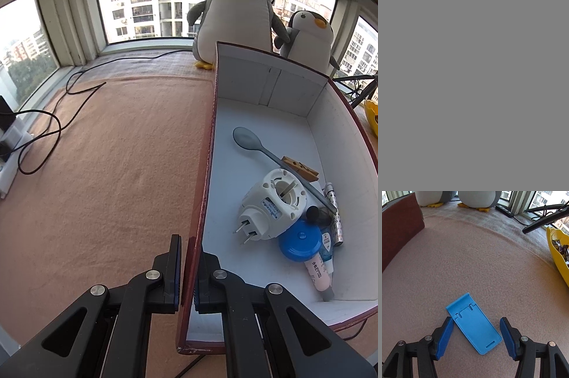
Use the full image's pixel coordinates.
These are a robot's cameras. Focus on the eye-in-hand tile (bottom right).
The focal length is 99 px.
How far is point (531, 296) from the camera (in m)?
0.14
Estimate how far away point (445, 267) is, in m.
0.14
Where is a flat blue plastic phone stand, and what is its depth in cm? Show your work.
Pixel: (474, 324)
Opposite edges: (462, 333), (485, 315)
Span in the image = √((485 - 462)² + (333 - 315)²) = 29 px
Real span ≈ 3.7 cm
Distance from the camera = focal length · real span / span in the image = 99 · 3.7 / 29 = 12.6 cm
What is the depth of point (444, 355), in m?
0.11
